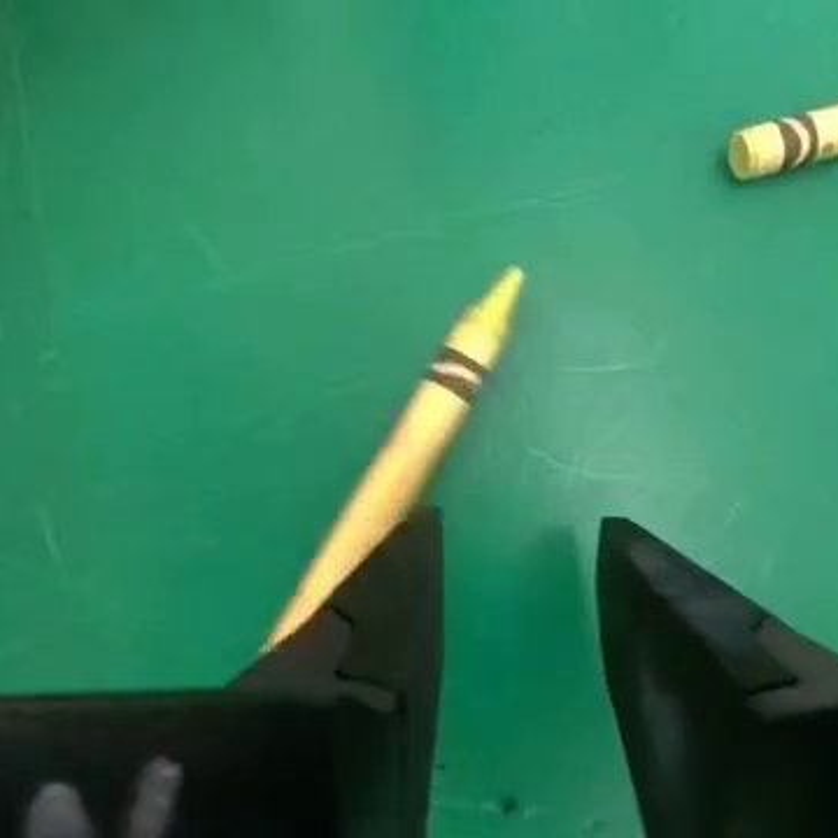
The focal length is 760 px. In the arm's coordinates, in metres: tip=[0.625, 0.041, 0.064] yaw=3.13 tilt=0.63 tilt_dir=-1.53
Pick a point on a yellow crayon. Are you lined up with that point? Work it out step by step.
Yellow crayon: at (408, 443)
Going straight down, the gripper lands at: (519, 564)
Error right in the picture ≈ -0.018 m
Error up in the picture ≈ 0.020 m
Picture right, in the arm's axes = (cos(yaw), sin(yaw)) = (cos(3.13), sin(3.13)) = (-1.000, 0.012)
Picture up, in the arm's axes = (-sin(yaw), cos(yaw)) = (-0.012, -1.000)
Move = error right × picture right + error up × picture up = -0.018 × (-1.000, 0.012) + 0.020 × (-0.012, -1.000) = (0.018, -0.020) m
Target = tip + move = (0.625, 0.041) + (0.018, -0.020) = (0.643, 0.021) m
Length of the move = √(0.018² + (-0.020)²) = 0.027 m
Lined up (within 0.02 m)? 0.027 ≥ 0.02, so no
